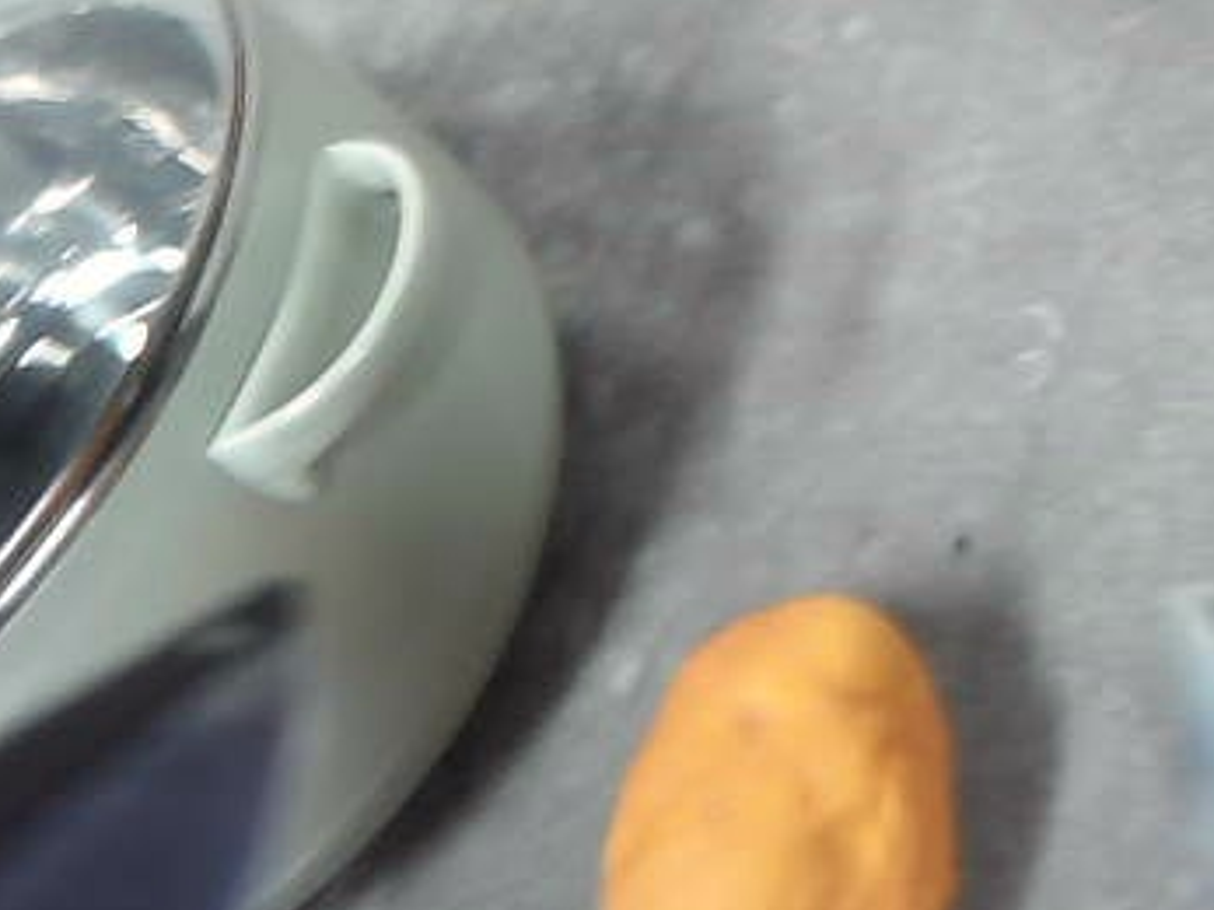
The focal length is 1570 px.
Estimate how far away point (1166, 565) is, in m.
0.329
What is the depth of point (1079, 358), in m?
0.363
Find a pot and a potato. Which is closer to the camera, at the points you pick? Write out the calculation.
Pot: at (428, 463), depth ~ 34.4 cm
Potato: at (788, 831), depth ~ 28.1 cm
Depths: 28.1 < 34.4
Closer to the camera: potato
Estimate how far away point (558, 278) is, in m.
0.458
